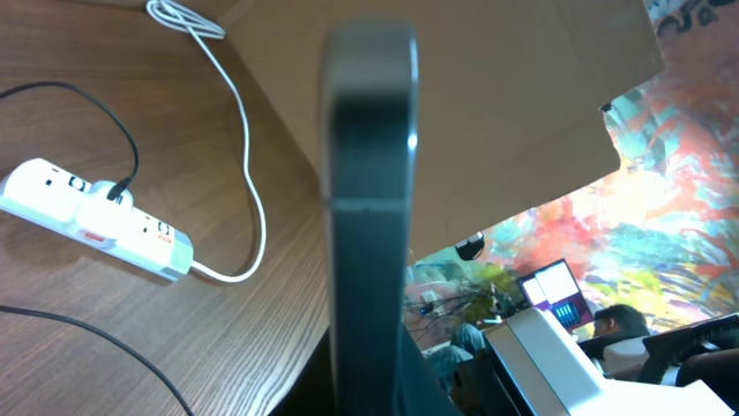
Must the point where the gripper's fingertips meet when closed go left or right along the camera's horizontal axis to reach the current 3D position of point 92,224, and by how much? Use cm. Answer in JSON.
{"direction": "left", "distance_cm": 28.2}

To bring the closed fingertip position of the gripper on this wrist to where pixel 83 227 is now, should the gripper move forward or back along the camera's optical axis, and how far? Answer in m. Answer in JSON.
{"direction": "forward", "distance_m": 0.277}

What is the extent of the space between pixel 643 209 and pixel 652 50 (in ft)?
6.339

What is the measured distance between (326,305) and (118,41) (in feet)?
1.920

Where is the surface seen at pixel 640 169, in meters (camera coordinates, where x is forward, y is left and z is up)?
(2.209, -1.610, 0.240)

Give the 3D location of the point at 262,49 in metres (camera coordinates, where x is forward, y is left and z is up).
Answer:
(0.886, 0.256, 0.381)

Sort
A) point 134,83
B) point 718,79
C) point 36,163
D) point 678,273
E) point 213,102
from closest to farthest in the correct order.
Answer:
point 36,163 → point 134,83 → point 213,102 → point 718,79 → point 678,273

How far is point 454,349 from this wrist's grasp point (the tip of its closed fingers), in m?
1.713

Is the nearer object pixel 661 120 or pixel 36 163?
pixel 36 163

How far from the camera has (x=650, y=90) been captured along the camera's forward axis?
2035 millimetres

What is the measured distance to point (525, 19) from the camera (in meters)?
0.771

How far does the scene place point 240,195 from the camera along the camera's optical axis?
2.244 ft

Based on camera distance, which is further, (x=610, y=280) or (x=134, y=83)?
(x=610, y=280)

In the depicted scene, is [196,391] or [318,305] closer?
[196,391]

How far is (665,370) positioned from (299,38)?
878 mm

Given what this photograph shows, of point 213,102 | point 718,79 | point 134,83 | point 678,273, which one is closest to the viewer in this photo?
point 134,83

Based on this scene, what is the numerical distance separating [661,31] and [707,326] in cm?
236.2

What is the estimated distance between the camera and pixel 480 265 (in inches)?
99.30

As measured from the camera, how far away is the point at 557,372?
0.121 meters

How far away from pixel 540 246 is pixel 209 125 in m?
2.294

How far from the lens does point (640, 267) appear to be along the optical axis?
7.926 ft

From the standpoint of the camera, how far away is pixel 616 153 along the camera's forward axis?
852mm

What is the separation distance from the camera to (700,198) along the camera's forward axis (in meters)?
2.239

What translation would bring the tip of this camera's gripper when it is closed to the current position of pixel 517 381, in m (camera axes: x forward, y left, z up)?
(0.031, -0.051, -0.025)

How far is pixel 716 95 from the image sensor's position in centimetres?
200.4

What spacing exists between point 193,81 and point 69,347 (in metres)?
0.513

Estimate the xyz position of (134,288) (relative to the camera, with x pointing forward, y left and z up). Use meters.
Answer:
(0.441, 0.280, -0.094)
